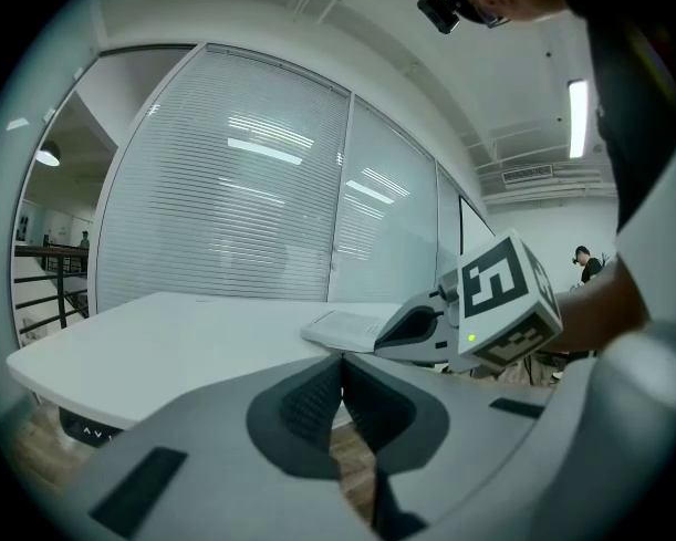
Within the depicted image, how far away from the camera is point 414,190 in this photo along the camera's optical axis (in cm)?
122.6

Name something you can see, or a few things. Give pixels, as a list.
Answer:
- book [344, 329]

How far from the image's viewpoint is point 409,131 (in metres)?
1.19

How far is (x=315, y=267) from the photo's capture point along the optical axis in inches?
32.03

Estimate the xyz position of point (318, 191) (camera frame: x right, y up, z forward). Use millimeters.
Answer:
(-102, 405, 808)

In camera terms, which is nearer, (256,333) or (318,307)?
(256,333)

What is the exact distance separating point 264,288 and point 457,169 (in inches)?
104.25

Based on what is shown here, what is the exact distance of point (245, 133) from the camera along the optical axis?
0.60m

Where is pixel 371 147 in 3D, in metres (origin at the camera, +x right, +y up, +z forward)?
(0.229, 0.849, 0.986)

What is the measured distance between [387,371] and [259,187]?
0.82 metres

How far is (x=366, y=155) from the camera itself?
0.97 meters

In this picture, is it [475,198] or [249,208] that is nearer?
[249,208]

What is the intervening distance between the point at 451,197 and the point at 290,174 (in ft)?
6.09

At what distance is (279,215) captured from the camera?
0.72m

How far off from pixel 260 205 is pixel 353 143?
2.378 ft

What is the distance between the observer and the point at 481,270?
110 millimetres

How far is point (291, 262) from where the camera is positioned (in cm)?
75.3
